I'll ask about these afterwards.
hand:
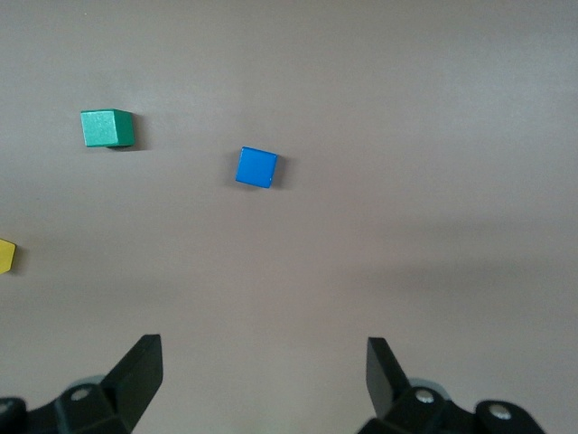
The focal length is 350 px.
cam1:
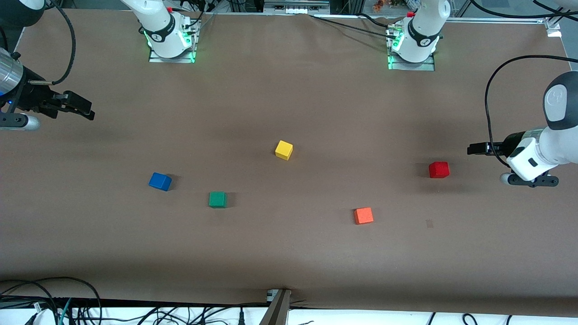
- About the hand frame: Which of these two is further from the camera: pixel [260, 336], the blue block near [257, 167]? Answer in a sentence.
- Pixel [260, 336] sits farther back.
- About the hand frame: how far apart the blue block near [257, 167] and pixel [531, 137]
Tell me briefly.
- roughly 41.0 centimeters
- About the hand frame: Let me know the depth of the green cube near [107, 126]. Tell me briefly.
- Approximately 48.6 centimeters.
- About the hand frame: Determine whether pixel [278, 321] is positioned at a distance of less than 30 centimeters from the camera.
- no
